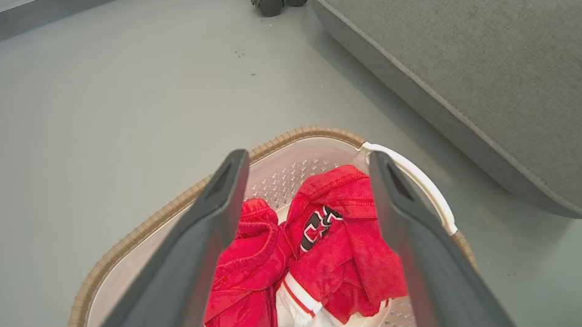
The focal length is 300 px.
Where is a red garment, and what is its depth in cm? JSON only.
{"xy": [345, 264], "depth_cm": 30.4}
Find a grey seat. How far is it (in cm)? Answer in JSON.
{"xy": [520, 28], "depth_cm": 28.2}
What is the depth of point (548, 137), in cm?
31.0
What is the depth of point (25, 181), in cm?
39.7
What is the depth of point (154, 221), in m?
0.246
